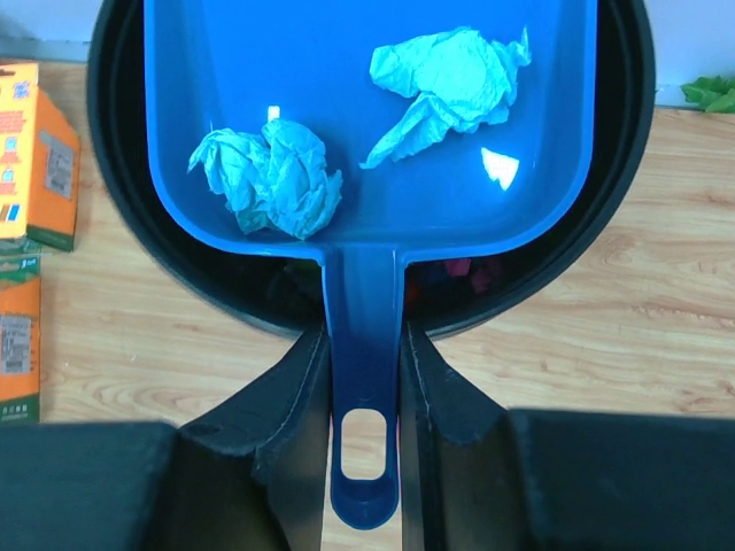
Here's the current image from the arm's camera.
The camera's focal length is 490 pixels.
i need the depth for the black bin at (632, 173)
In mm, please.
That's 191 mm.
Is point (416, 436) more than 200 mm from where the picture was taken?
Nope.
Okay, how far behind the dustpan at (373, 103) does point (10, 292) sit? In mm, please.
About 281 mm further away.
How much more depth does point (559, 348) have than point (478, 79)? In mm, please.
It's 310 mm farther away.
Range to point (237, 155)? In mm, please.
It's roughly 139 mm from the lens.
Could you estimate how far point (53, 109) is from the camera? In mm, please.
Point (53, 109) sits about 452 mm away.
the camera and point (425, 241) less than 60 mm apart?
Nope.
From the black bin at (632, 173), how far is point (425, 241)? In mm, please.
About 108 mm.
